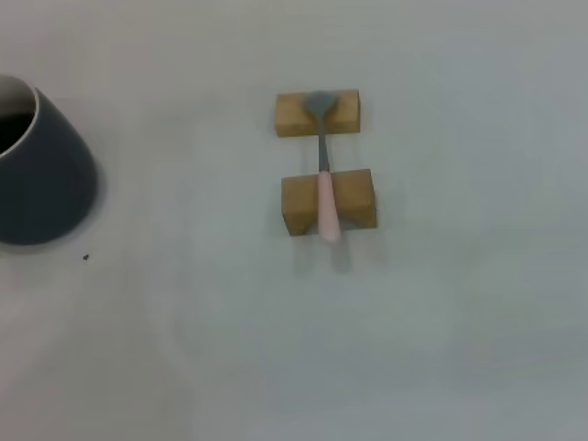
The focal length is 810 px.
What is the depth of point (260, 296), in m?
0.550
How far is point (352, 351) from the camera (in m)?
0.527
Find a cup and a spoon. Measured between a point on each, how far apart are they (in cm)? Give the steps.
Cup: at (28, 172), depth: about 54.0 cm
Spoon: at (326, 185), depth: about 55.3 cm
Offset across the image: about 19.3 cm
Depth offset = 55.3 - 54.0 = 1.3 cm
Total distance = sqrt(offset across the image^2 + depth offset^2) = sqrt(19.3^2 + 1.3^2) = 19.3 cm
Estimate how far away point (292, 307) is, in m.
0.545
